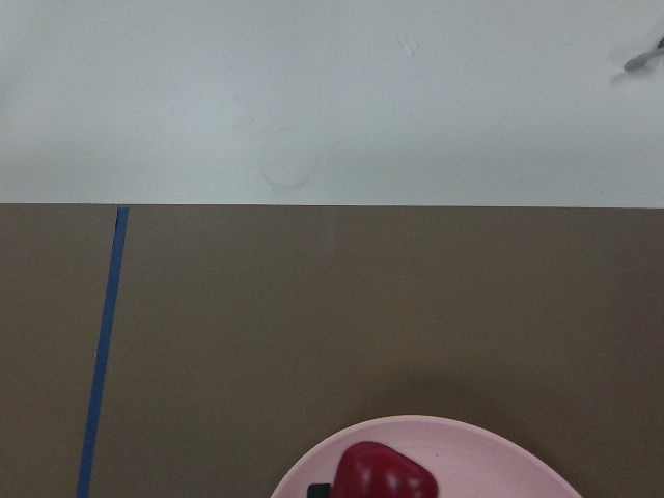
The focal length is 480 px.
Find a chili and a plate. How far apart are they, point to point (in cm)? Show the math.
Chili: at (381, 472), depth ≈ 25.5 cm
Plate: at (488, 458), depth ≈ 25.8 cm
Gap in the image plane ≈ 5.8 cm
Depth gap = 25.8 - 25.5 = 0.3 cm
Straight-line distance = sqrt(gap in the image plane^2 + depth gap^2) = sqrt(5.8^2 + 0.3^2) = 5.8 cm
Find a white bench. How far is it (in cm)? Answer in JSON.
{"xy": [332, 93], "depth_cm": 44.7}
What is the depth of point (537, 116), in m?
0.39
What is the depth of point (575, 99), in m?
0.38
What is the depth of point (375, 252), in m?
0.31
